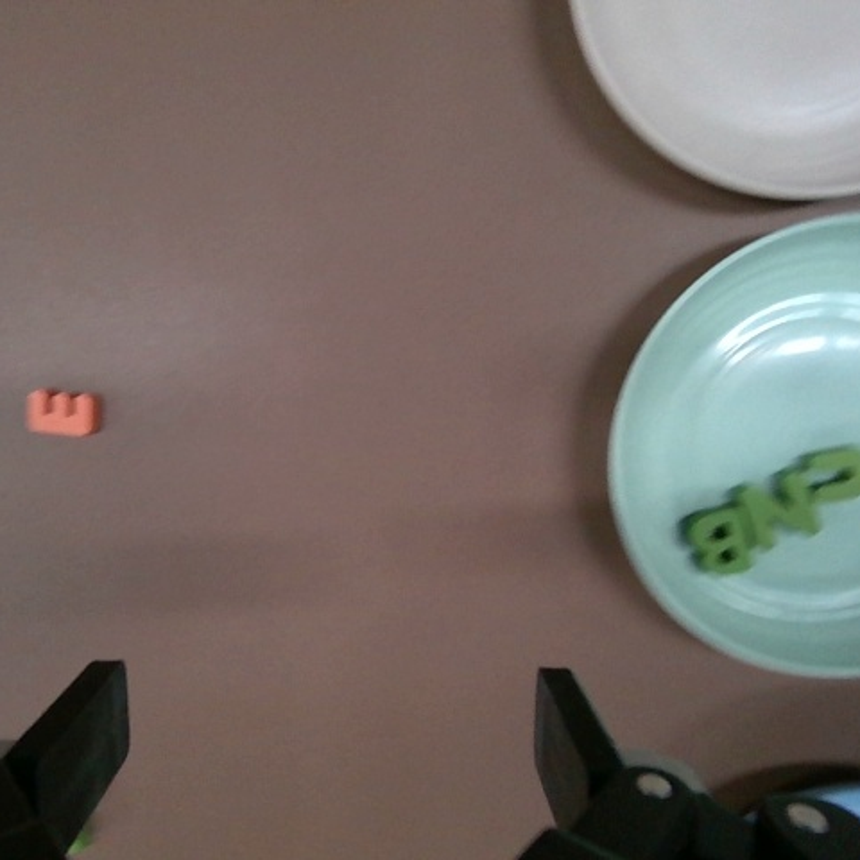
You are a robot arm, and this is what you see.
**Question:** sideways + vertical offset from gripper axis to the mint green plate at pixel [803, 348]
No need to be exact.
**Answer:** right: 20 centimetres, up: 9 centimetres

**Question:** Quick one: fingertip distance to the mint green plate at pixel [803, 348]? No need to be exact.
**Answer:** approx 27 centimetres

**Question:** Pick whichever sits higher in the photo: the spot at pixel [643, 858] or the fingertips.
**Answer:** the fingertips

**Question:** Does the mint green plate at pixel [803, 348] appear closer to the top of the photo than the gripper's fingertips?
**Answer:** yes

